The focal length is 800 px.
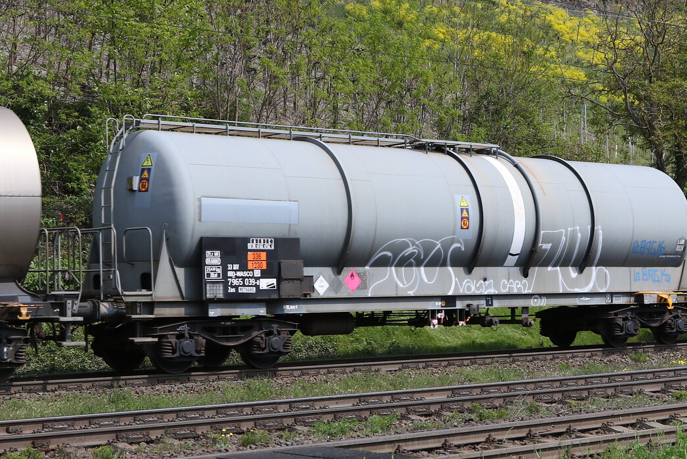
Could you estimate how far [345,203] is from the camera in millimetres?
14356

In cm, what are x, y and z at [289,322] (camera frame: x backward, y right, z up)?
(-1437, -98, -166)

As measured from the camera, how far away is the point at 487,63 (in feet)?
117

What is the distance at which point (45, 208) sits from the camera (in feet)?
74.1

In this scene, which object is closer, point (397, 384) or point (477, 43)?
point (397, 384)

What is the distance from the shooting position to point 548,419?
30.9ft

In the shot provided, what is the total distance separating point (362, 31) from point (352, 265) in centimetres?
1773

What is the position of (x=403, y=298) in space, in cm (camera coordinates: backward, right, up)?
(-1547, 117, -133)

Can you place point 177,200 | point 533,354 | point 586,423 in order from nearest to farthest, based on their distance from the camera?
point 586,423 → point 177,200 → point 533,354

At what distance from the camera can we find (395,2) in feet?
104

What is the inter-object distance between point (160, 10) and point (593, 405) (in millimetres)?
17384

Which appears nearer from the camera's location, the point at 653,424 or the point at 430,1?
the point at 653,424

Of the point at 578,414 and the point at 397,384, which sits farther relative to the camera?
the point at 397,384

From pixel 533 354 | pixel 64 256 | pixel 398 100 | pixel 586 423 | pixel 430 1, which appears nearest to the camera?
pixel 586 423

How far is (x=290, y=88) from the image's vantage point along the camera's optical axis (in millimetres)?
28701

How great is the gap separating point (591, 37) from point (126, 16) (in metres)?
62.2

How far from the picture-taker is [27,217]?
11647mm

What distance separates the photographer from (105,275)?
45.3 feet

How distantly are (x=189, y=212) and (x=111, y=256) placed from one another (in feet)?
5.99

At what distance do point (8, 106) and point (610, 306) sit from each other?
1775 centimetres

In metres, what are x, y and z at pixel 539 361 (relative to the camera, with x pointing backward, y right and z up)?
(-16.58, 4.07, -2.74)

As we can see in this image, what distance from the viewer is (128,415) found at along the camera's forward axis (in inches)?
382

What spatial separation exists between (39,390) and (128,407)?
197 centimetres
